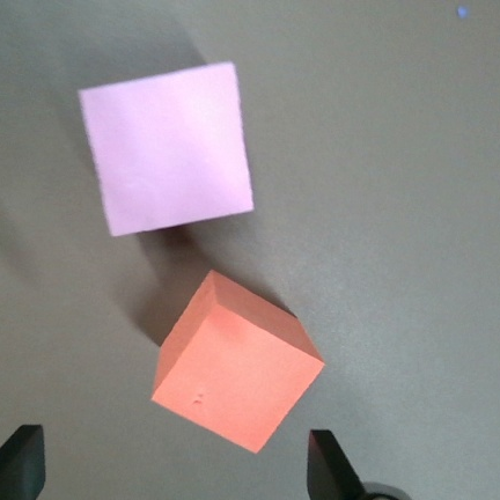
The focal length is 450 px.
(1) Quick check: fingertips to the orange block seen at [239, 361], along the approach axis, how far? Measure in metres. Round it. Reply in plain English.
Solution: For the fingertips to be even with the orange block seen at [239, 361], the arm must advance 0.04 m.
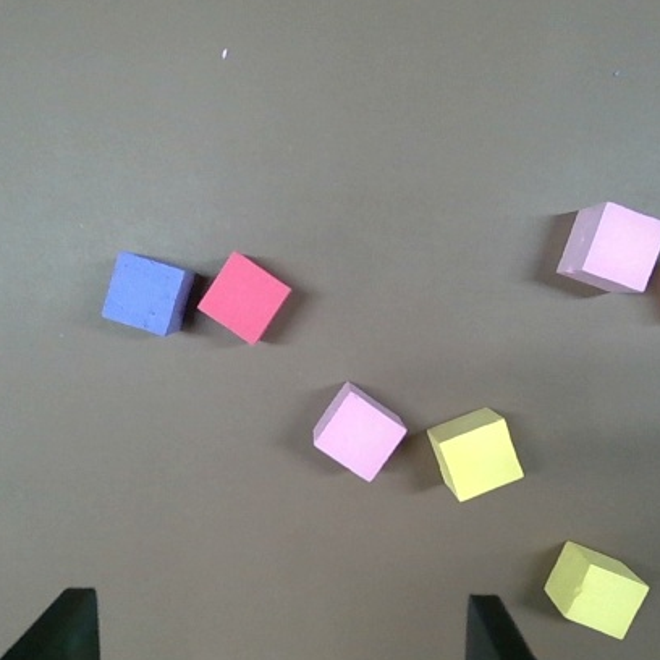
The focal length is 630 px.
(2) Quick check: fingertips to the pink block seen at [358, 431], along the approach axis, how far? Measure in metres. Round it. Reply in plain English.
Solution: For the fingertips to be even with the pink block seen at [358, 431], the arm must advance 0.40 m.
